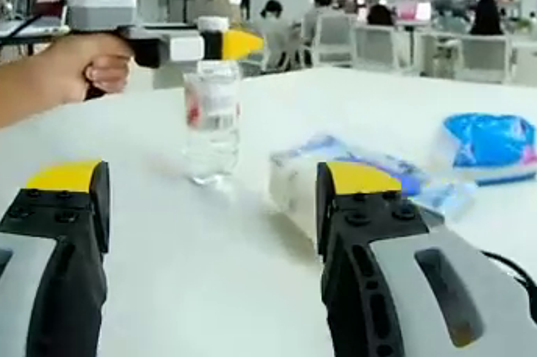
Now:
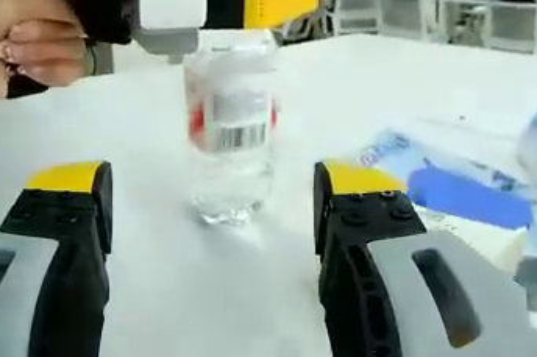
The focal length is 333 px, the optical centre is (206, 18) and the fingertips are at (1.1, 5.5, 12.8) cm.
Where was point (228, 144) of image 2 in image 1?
[210, 126]
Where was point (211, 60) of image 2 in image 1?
[201, 76]
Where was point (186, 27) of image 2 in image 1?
[193, 59]
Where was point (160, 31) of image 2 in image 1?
[176, 61]
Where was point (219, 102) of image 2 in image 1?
[207, 101]
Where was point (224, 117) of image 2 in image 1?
[209, 110]
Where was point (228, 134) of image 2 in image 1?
[210, 121]
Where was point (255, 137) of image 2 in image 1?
[227, 123]
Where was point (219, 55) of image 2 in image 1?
[206, 74]
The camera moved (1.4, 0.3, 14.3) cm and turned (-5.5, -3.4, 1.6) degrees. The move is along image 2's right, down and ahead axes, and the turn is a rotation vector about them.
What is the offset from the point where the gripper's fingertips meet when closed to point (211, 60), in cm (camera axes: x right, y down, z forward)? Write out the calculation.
Same point in image 1: (201, 76)
Lens distortion: too large to triangulate
Depth ≈ 18.5 cm
Right of the camera = (x − centre x) × depth ÷ focal length = (211 − 206) × 18.5 ÷ 333 = 0.3 cm
Down from the camera = (y − centre y) × depth ÷ focal length = (60 − 18) × 18.5 ÷ 333 = 2.3 cm
From the fingertips = (right, down, depth) − fingertips = (0.3, 2.3, 18.5) − (1.1, 5.5, 12.8) = (-0.8, -3.2, 5.7) cm
Between the fingers? no
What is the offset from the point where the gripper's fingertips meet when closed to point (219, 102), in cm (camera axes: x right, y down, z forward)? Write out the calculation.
Same point in image 1: (207, 101)
Lens distortion: small
Corrected for the turn = (207, 101) rotated by (5.5, 3.4, -1.6) degrees = (228, 68)
Disparity in y = 68 − 102 = -34 px
Pixels from centre = 68 − 18 = 50 px
Depth = (focal length × move down − pixels from centre × move ahead) ÷ disparity = (333 × 0.3 − 50 × 14.3) ÷ (-34) = (99.9 − 715) ÷ (-34) = -615.1 ÷ (-34) = 18.1 cm
Right of the camera = (x − centre x) × depth ÷ focal length = (219 − 206) × 18.1 ÷ 333 = 0.7 cm
Down from the camera = (y − centre y) × depth ÷ focal length = (102 − 18) × 18.1 ÷ 333 = 4.6 cm
From the fingertips = (right, down, depth) − fingertips = (0.7, 4.6, 18.1) − (1.1, 5.5, 12.8) = (-0.4, -0.9, 5.3) cm
Between the fingers? no
